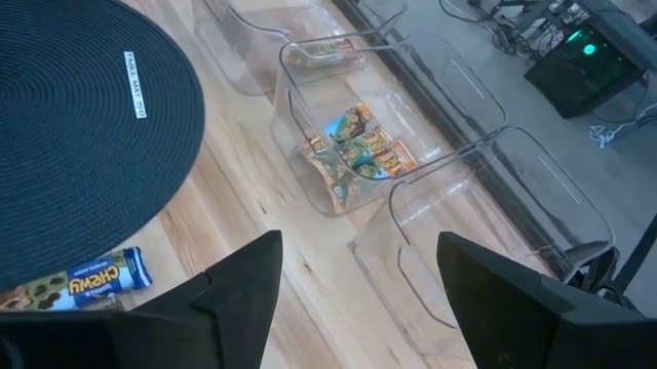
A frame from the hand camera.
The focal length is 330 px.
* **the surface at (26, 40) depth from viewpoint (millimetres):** 350
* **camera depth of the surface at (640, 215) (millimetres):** 2223
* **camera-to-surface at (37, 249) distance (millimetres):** 267
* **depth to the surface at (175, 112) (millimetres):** 371
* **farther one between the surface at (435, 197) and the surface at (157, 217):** surface at (435, 197)
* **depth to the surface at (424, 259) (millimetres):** 397
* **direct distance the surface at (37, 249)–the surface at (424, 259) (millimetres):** 374
